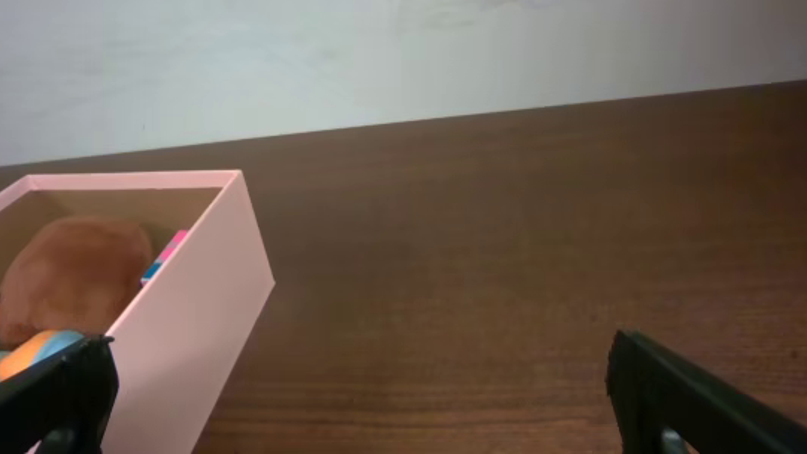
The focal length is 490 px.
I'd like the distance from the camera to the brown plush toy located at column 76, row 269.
~0.321m
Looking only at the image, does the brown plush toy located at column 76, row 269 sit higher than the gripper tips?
Yes
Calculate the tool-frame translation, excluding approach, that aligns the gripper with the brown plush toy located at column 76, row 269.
Left by 0.183m, down by 0.114m
